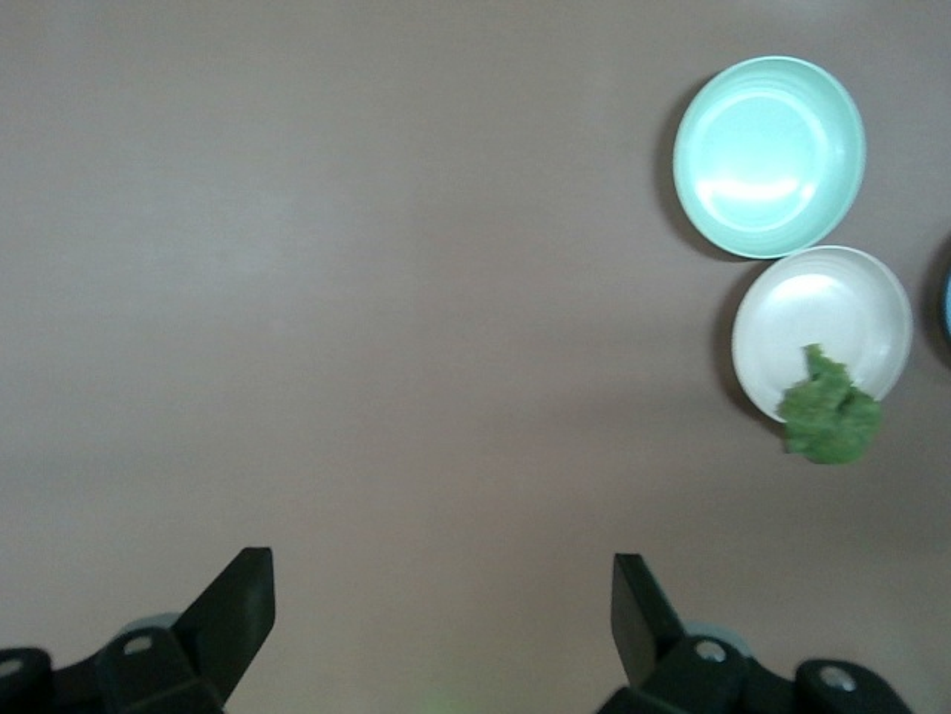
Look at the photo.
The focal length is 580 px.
Q: So between the blue plate at [770, 137] and the green lettuce leaf, which one is the smaller item in reality?
(A) the blue plate
(B) the green lettuce leaf
A: B
Q: As seen in the frame, should the green lettuce leaf be carried up or down to reach the blue plate at [770, 137]?
(A) down
(B) up
A: B
Q: Does the green lettuce leaf need to be pushed right or left to be horizontally centred in the photo?
(A) right
(B) left
A: B
Q: In which direction, left or right, would the blue plate at [770, 137] need to slide to be horizontally centred in this wrist-camera image?
(A) right
(B) left
A: B
